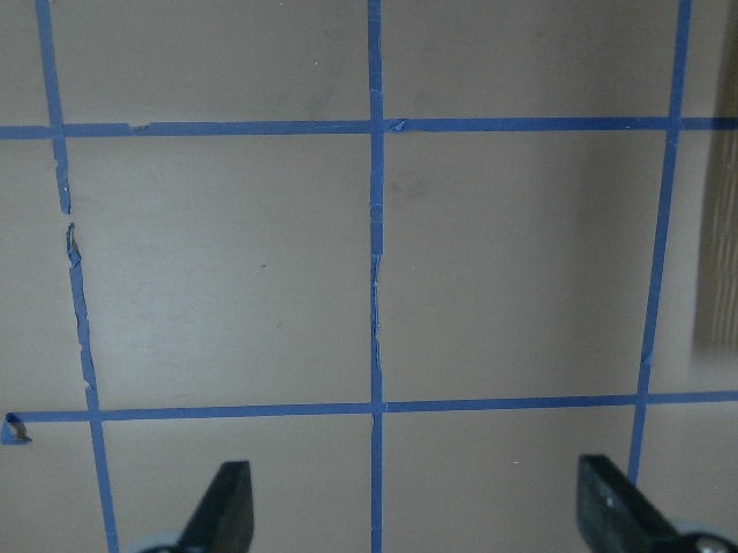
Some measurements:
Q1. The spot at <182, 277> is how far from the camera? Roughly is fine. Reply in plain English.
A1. About 17 in from the camera.

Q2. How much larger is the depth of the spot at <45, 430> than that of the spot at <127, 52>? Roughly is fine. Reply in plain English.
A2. I'd say 3 in.

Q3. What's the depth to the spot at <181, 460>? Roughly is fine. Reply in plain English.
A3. 19 in from the camera.

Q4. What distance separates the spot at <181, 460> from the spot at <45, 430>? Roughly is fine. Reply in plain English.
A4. Close to 5 in.

